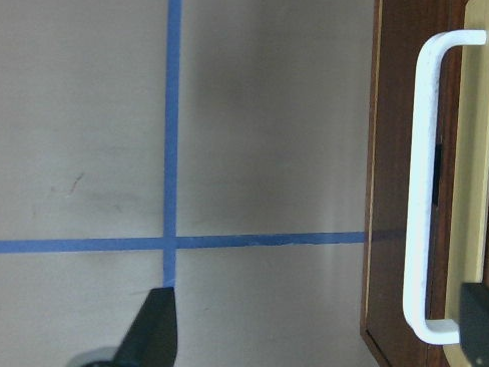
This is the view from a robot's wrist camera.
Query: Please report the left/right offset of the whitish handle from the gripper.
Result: Right: 0.074 m
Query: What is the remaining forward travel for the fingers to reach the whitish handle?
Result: 0.084 m
